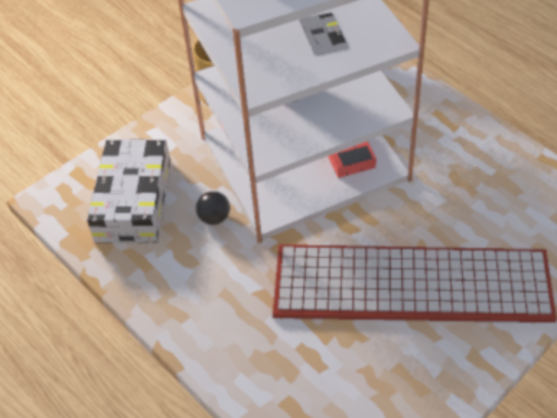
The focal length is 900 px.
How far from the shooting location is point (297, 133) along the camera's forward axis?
140.5 cm

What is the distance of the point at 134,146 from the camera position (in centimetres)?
153.9

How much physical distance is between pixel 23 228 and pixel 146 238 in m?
1.01

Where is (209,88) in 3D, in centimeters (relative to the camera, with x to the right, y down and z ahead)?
(-11.2, -19.7, 147.4)

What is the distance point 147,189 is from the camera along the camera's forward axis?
1481mm

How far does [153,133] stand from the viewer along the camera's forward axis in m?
1.64

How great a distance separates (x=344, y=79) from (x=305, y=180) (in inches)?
11.66

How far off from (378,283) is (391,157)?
257 millimetres

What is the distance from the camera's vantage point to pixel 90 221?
1453 mm

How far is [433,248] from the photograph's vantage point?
1.44 m

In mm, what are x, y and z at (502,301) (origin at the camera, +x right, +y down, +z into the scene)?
(345, 145, 1372)

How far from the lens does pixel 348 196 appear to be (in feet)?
4.95

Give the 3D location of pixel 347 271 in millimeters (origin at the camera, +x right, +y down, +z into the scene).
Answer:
(108, 98, 1419)

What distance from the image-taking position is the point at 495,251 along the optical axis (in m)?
1.43

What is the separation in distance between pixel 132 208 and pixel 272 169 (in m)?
0.25

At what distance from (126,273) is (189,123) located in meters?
0.33

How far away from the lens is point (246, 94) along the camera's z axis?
1210 millimetres

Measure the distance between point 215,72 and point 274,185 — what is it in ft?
0.70
